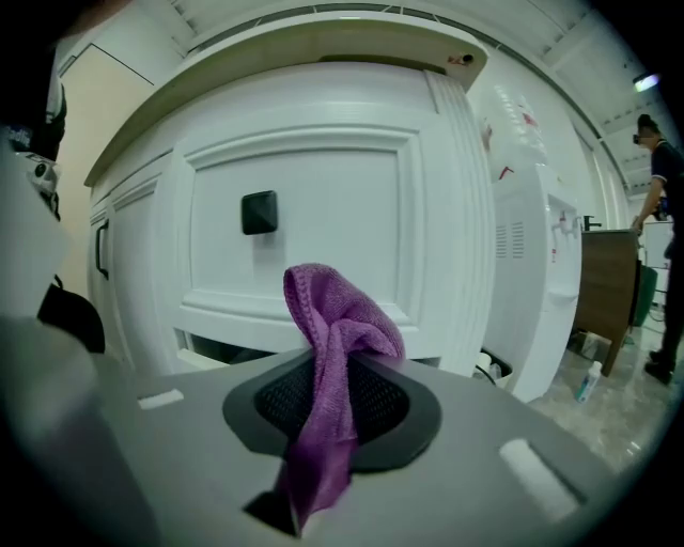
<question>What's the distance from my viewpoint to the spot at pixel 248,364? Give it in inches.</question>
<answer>2.8</answer>
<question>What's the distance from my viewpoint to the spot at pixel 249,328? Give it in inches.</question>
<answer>5.0</answer>
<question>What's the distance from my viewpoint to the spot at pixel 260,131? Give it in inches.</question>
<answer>4.2</answer>
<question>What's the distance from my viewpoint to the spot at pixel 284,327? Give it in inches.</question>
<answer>5.1</answer>
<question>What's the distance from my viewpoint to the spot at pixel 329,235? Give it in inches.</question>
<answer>4.8</answer>
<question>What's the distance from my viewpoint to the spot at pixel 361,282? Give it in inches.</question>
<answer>4.9</answer>
